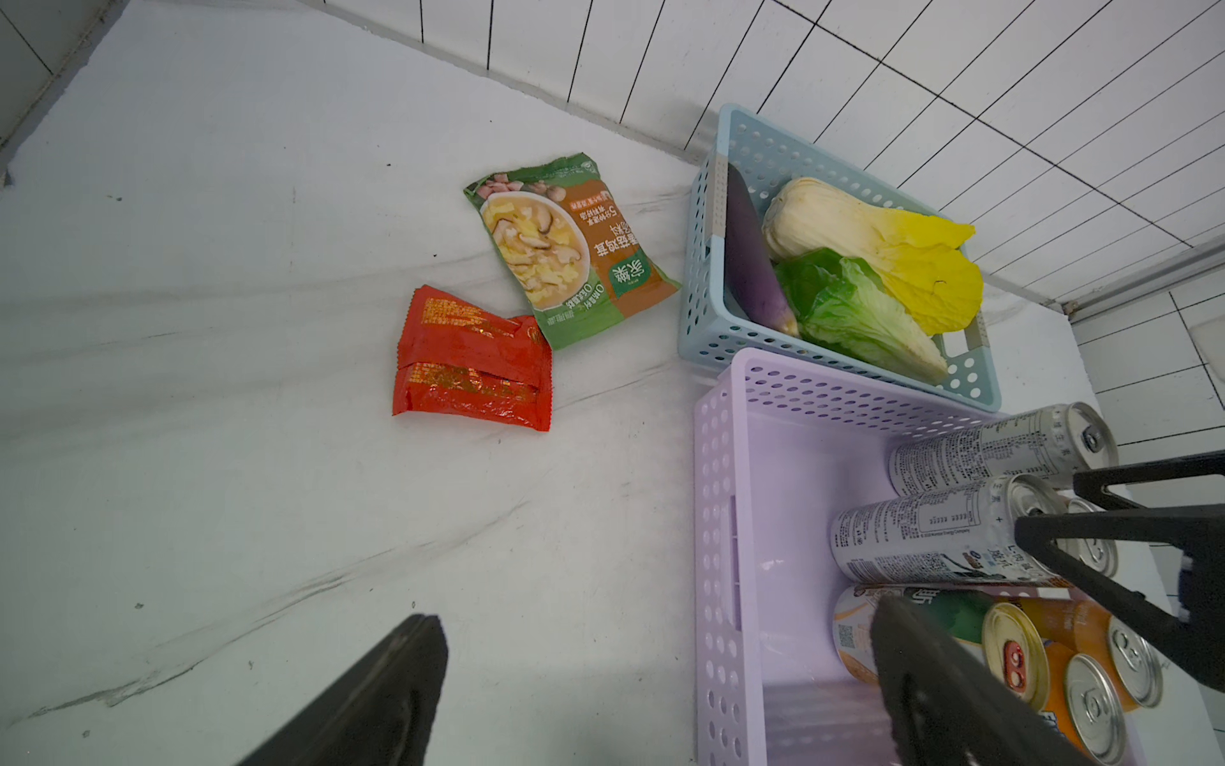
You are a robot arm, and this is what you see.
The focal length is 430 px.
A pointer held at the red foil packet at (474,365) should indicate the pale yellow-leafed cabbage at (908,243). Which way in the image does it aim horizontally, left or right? Right
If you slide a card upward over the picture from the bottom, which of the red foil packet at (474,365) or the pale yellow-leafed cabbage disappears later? The pale yellow-leafed cabbage
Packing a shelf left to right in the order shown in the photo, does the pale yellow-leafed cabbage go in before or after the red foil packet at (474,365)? After
